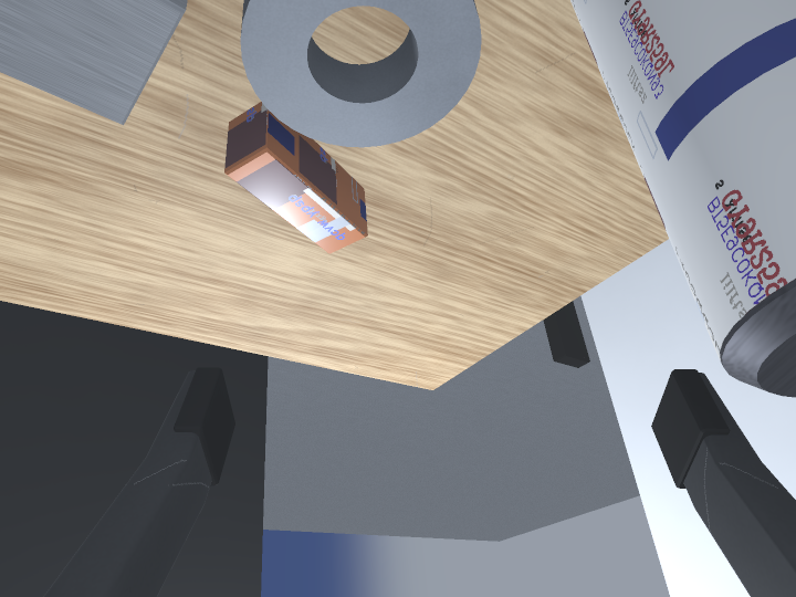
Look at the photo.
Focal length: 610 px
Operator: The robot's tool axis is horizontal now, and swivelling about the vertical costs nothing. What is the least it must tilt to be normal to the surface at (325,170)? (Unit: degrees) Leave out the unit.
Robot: 0
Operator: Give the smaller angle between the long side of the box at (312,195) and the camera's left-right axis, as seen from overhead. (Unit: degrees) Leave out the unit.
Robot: 58
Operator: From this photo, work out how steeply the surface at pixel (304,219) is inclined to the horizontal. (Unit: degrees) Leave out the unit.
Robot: 0
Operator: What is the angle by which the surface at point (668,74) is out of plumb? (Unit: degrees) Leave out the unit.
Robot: 0
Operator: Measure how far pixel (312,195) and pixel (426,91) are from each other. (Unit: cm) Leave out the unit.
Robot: 5.3
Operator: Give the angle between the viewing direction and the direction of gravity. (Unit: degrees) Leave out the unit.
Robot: 58
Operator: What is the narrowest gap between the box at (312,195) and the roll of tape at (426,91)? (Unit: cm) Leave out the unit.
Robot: 0.7
